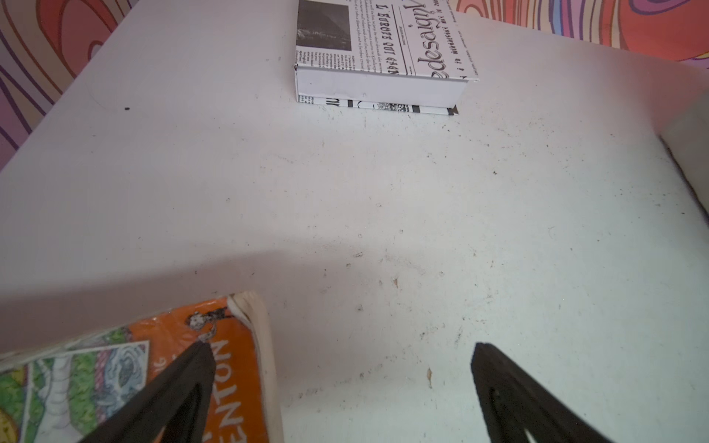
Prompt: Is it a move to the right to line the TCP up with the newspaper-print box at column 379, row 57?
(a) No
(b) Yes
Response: (b) Yes

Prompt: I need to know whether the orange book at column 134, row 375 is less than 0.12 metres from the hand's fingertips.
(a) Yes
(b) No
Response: (a) Yes

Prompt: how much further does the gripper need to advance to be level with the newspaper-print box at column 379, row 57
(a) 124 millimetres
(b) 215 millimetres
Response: (b) 215 millimetres

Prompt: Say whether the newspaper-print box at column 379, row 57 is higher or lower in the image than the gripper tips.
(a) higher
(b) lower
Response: (a) higher

